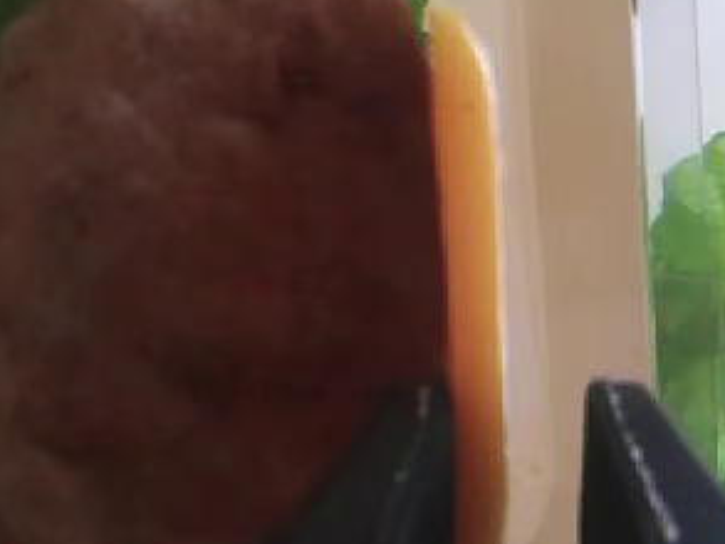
Input: Out of the surface at (x=627, y=174) and the surface at (x=265, y=297), which is closer in?
Output: The surface at (x=265, y=297).
Input: I'd like to know the distance between the surface at (x=360, y=204) and the surface at (x=595, y=374). Answer in centimetres.
Output: 12.6cm.
Input: distance from the surface at (x=577, y=382) to the surface at (x=367, y=174)? Answer in centimetres.
Output: 12.8cm.
Input: How far does the camera sit from the surface at (x=595, y=374)? Answer in centimetres.
Output: 28.7cm.
